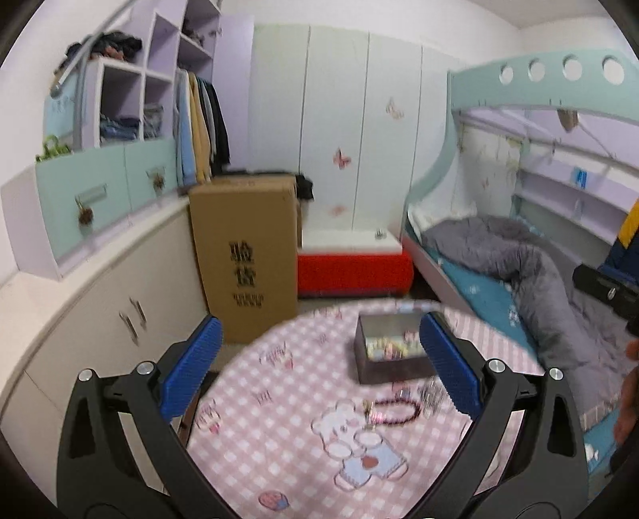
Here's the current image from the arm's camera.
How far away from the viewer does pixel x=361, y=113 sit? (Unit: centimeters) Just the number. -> 142.7
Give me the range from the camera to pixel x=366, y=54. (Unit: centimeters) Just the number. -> 124.7
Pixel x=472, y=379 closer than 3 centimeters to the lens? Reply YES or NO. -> NO
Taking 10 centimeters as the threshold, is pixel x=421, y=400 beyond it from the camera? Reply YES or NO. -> YES
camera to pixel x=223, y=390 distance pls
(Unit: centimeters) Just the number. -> 28.3
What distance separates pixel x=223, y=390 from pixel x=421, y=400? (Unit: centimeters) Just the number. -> 27.8
